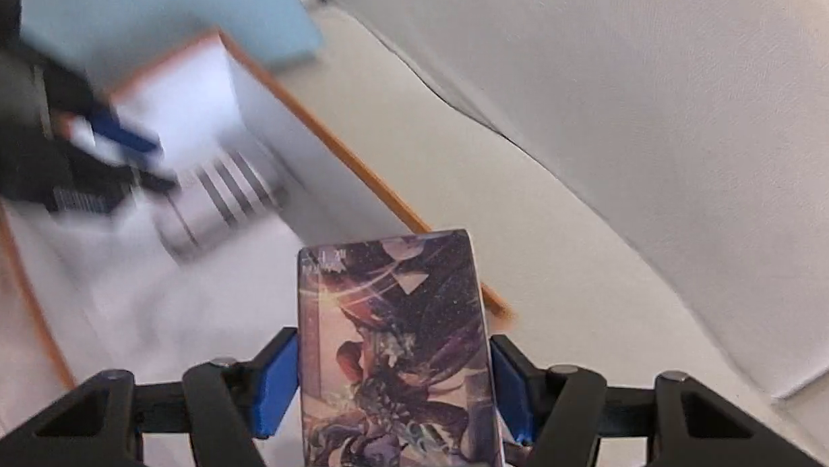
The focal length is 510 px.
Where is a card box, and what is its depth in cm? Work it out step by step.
Position in the image: (397, 349)
Edge pixels: (299, 368), (489, 355)
Size in pixels = sqrt((489 - 299)^2 + (368 - 355)^2) = 190 px
True size: about 4.6 cm
Distance from the camera = focal length * true size / size in pixels = 510 * 4.6 / 190 = 12.3 cm
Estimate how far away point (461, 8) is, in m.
0.429
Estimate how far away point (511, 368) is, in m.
0.107
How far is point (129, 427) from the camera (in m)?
0.066
